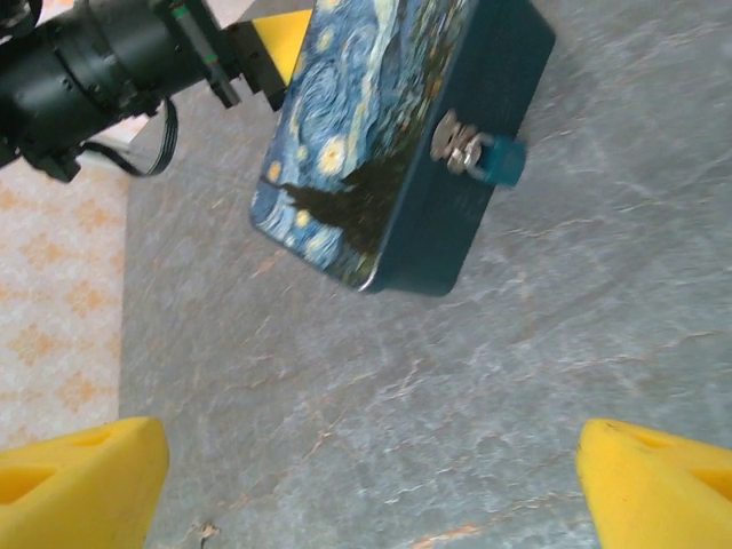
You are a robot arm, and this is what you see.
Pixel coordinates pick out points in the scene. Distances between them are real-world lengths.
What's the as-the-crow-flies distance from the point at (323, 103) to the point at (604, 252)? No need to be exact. approximately 17 cm
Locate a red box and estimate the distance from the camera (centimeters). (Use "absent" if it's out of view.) absent
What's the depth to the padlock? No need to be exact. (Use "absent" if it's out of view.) approximately 23 cm
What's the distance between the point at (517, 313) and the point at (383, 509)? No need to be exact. approximately 16 cm
